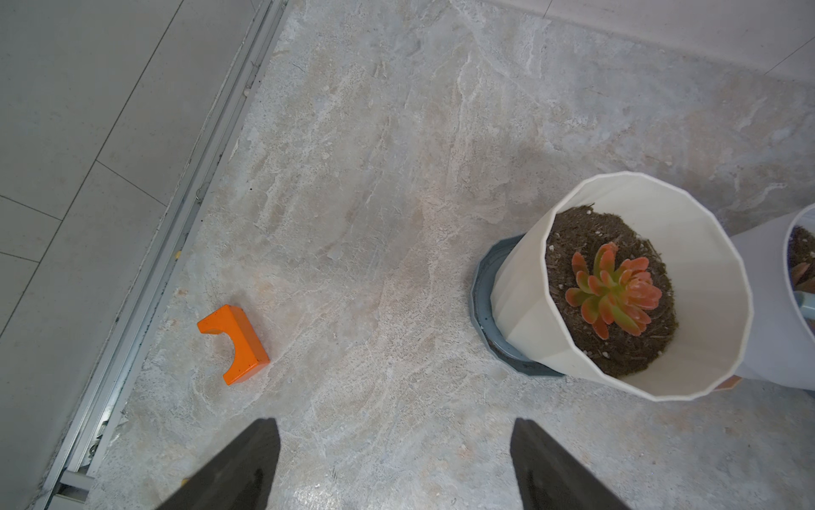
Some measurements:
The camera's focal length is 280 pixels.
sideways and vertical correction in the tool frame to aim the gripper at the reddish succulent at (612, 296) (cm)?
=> 15.6 centimetres right and 2.2 centimetres down
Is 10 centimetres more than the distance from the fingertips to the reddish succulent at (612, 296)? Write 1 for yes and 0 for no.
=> 0
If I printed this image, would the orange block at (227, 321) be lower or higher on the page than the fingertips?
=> higher
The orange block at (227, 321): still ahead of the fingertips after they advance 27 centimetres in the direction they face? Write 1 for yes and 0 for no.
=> 0
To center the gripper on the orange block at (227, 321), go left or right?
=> left
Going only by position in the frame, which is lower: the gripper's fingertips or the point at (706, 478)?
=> the point at (706, 478)
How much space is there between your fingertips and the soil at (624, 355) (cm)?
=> 20.5 centimetres
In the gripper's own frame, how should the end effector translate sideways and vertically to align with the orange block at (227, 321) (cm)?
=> 15.1 centimetres left and 6.7 centimetres down
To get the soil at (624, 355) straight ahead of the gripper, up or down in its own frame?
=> down
